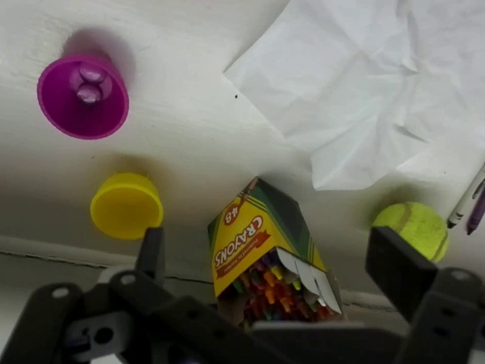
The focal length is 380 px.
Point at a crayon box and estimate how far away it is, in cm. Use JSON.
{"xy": [245, 233], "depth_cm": 30.4}
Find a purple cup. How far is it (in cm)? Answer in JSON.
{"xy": [80, 114], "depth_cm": 27.1}
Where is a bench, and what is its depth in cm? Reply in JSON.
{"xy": [177, 125], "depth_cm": 29.7}
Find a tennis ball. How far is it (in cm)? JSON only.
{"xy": [412, 227], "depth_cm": 31.8}
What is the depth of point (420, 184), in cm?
34.7
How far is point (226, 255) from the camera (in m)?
0.315
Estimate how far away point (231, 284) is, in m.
0.295
